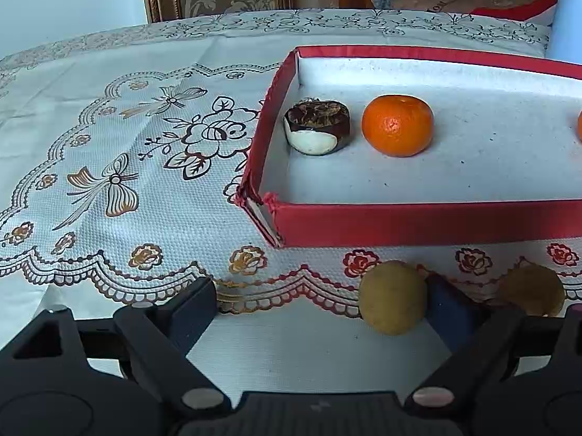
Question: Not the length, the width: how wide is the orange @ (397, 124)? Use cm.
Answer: 4.4

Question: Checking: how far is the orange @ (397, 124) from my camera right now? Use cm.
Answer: 22.3

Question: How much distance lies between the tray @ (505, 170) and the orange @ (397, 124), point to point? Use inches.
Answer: 3.0

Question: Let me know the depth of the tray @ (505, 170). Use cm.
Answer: 23.0

